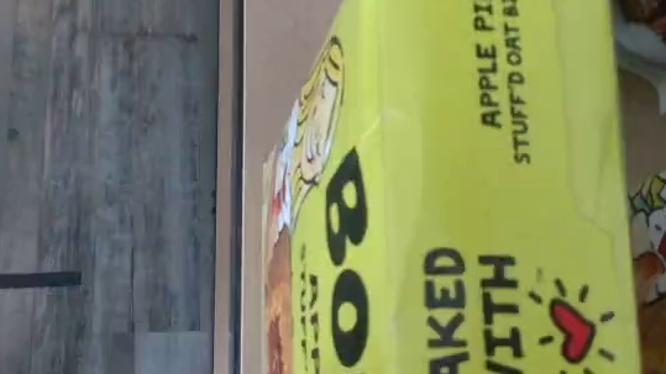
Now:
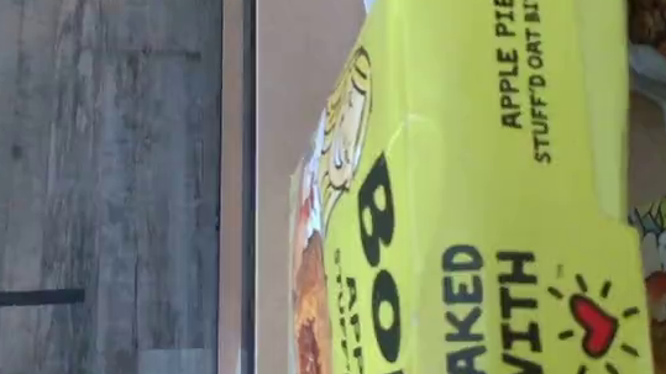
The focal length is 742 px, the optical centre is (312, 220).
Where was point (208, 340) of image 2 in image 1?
[204, 322]
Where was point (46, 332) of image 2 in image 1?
[42, 314]
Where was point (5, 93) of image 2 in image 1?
[0, 75]
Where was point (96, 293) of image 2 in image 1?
[93, 276]
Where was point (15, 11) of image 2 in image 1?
out of view
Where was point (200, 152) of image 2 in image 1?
[197, 135]
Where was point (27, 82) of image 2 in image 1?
[23, 64]
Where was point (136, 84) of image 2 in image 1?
[132, 66]
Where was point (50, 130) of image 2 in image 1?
[45, 112]
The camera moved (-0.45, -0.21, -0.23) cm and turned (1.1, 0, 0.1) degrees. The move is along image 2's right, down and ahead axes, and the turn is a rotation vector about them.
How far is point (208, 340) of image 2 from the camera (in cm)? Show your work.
Same point in image 1: (204, 322)
Lens distortion: small
Without the rotation = (204, 322) rotated by (-1.1, 0, -0.1) degrees = (204, 337)
Disparity in x = 204 - 208 = -4 px, too small to triangulate
Depth by eye ≈ 98.7 cm
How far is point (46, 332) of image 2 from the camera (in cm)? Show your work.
Same point in image 1: (42, 314)
Lens distortion: small
Without the rotation = (42, 314) rotated by (-1.1, 0, -0.1) degrees = (41, 329)
Disparity in x = 41 - 46 = -5 px, too small to triangulate
Depth by eye ≈ 95.8 cm
